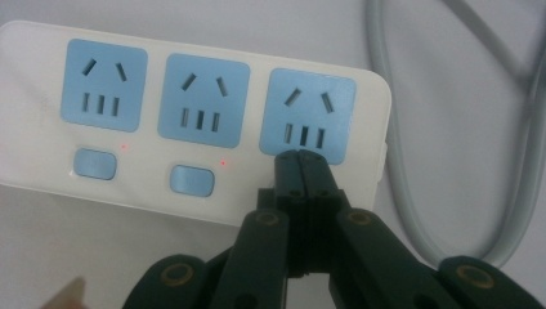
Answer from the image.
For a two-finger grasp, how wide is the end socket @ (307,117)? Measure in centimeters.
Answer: It's about 3.4 centimeters across.
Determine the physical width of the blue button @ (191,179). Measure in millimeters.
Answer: Maybe 12 millimeters.
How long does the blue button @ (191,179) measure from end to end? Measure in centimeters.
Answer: That's around 1.8 centimeters.
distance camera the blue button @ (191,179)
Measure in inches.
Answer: Looks like 4.5 inches.
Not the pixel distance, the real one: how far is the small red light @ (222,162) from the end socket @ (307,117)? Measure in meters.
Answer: That's roughly 0.038 meters.
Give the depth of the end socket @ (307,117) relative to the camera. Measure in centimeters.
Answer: It's about 11.0 centimeters away.
